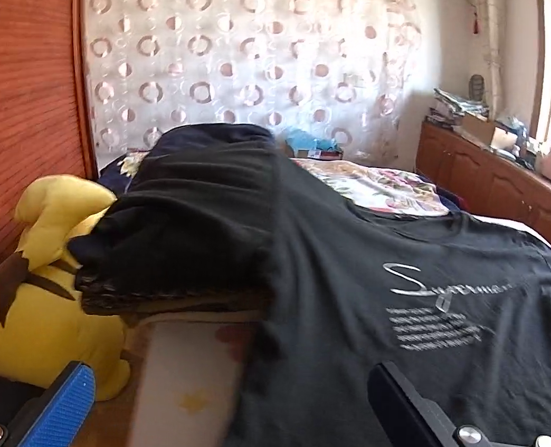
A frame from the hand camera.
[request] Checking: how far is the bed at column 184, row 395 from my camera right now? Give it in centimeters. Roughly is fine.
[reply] Its depth is about 19 cm.
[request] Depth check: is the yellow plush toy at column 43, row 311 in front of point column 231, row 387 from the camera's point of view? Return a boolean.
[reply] False
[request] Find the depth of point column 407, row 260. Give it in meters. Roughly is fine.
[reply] Roughly 0.37 m from the viewpoint.
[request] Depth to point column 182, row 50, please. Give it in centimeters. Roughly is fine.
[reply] Somewhere near 181 cm.
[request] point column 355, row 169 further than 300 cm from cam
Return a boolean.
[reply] False
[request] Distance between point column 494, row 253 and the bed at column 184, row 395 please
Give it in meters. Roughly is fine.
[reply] My estimate is 0.45 m.
